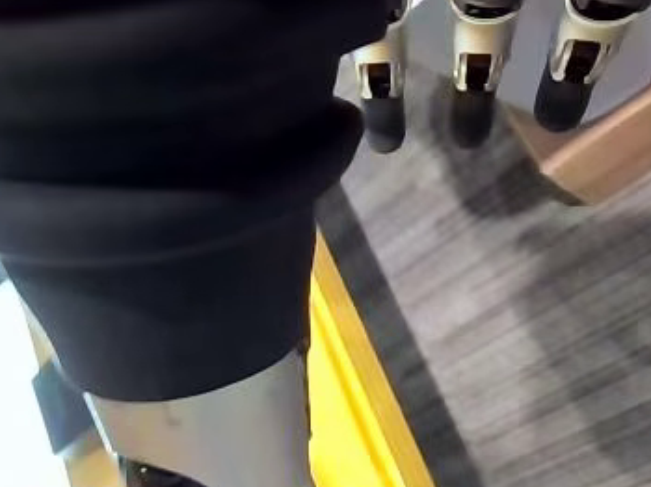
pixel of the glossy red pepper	Glossy red pepper not found
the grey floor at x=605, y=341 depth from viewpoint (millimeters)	570
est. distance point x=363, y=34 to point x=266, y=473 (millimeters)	55
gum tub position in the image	Can't see any gum tub
